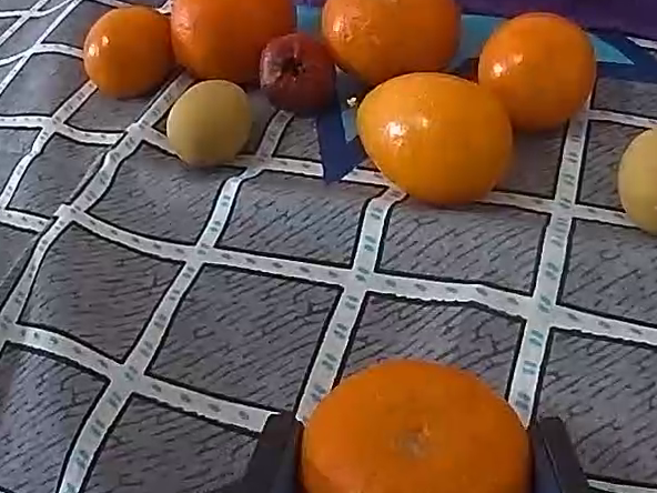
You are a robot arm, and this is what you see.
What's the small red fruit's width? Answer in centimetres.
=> 2.2 centimetres
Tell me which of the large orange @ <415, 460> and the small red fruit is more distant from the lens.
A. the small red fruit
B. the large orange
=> A.
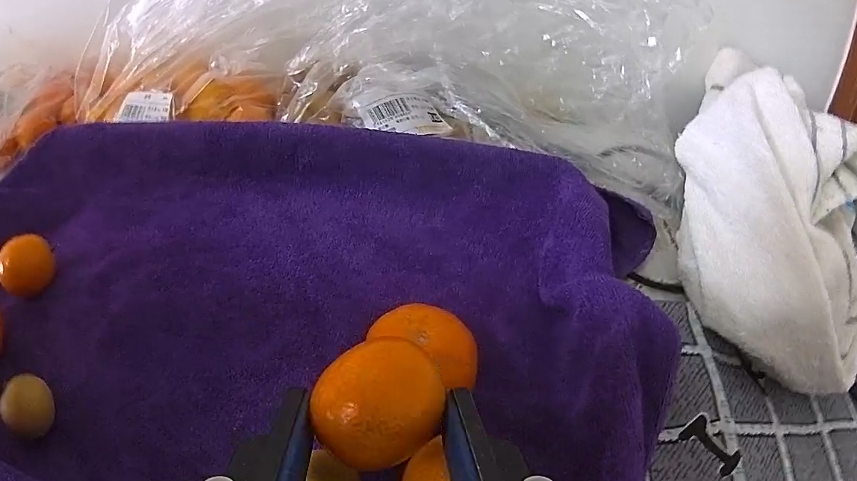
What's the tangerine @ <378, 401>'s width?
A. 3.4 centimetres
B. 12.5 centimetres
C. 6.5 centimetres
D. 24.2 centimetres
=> A.
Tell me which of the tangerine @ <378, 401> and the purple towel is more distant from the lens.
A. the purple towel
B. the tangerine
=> A.
